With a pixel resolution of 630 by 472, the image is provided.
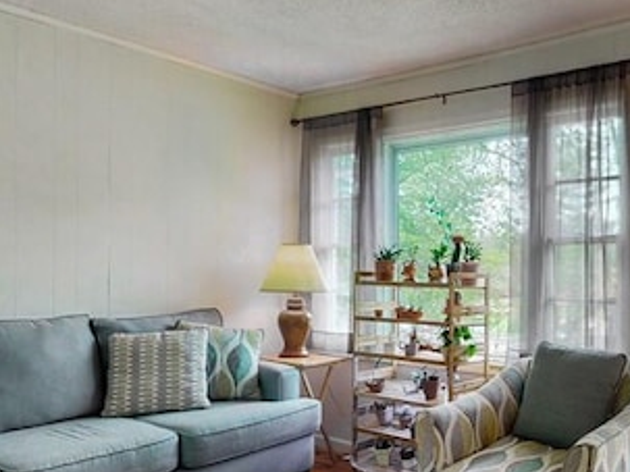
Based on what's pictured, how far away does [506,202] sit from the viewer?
362cm

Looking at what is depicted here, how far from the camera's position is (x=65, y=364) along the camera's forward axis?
3381 millimetres

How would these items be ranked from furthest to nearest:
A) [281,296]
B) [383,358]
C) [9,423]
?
1. [281,296]
2. [383,358]
3. [9,423]

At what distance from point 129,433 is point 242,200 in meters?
1.87

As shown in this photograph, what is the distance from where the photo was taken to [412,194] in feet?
13.8

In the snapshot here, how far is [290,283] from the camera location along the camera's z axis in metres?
4.08

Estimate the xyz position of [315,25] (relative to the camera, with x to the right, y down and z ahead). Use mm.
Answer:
(22, -1061, 3451)

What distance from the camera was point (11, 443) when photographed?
290 cm

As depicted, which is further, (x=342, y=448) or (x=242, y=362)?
(x=342, y=448)

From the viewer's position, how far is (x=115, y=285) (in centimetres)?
390

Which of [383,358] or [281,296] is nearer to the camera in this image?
[383,358]

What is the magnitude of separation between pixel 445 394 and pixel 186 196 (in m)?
1.97

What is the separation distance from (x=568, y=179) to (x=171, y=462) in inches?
90.5

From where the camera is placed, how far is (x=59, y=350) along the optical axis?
340cm

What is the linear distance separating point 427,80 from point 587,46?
1.05m

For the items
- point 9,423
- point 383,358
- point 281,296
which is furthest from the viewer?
point 281,296

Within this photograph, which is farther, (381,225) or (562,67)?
(381,225)

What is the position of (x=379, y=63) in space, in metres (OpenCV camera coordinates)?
(0.40, -1.03, 3.98)

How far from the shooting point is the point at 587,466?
1949 mm

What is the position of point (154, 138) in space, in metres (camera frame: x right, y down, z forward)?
(-0.89, -0.56, 4.10)

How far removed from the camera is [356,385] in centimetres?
372

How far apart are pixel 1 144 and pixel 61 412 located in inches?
52.1

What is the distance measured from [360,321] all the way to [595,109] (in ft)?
5.81
